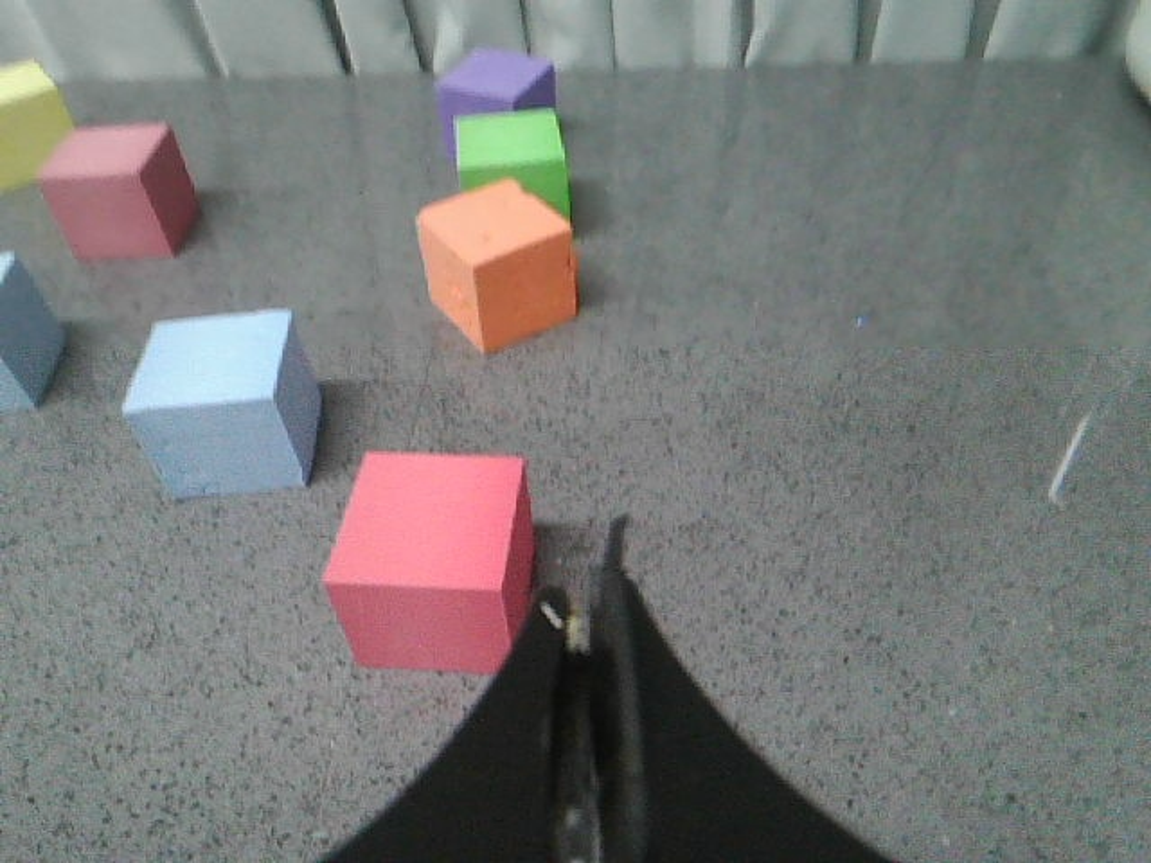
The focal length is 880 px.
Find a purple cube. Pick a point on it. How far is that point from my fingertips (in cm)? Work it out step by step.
Where the fingertips would meet: pixel (592, 653), depth ≈ 11.7 cm
Purple cube: pixel (493, 80), depth ≈ 58.2 cm
Ahead = object depth − fingertip depth = 58.2 − 11.7 = 46.5 cm
Right of the fingertips ≈ -5.3 cm
Down from the fingertips ≈ -24.8 cm
Distance = √(ahead² + right² + down²) = √(46.5² + (-5.3)² + (-24.8)²) = 53.0 cm
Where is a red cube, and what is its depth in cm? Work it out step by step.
Position in the image: (117, 189)
Edges: (115, 127), (122, 258)
Size in pixels = √((122 − 115)² + (258 − 127)²) = 131 px
Actual size ≈ 7.9 cm
Distance from the camera = focal length × actual size / size in pixels = 880 × 7.9 / 131 = 53.1 cm
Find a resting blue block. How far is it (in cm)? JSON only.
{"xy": [29, 331], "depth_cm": 45.4}
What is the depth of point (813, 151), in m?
0.613
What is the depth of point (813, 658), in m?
0.336
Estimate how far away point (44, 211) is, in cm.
59.5
